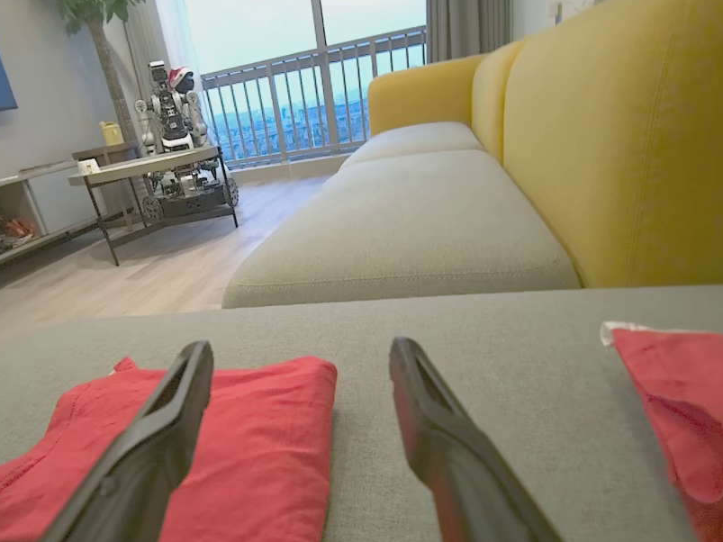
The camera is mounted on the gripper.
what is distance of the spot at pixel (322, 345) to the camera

Looks like 0.41 m.

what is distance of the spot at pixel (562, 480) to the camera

Looks like 0.25 m.

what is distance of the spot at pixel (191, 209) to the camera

Looks like 2.91 m.

